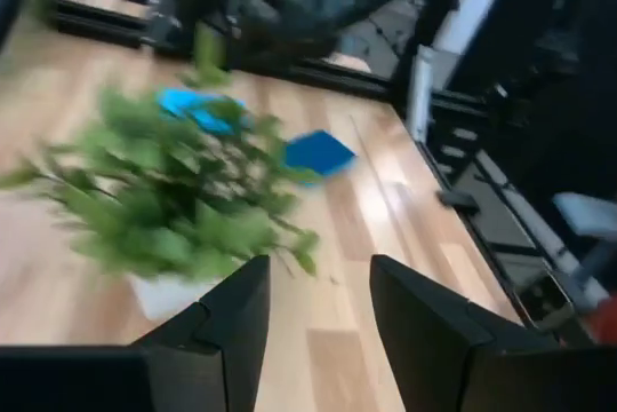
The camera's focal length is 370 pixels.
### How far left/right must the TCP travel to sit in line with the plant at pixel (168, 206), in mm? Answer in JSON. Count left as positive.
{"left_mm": 74}

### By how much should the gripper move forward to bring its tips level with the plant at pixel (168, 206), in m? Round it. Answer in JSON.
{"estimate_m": 0.09}

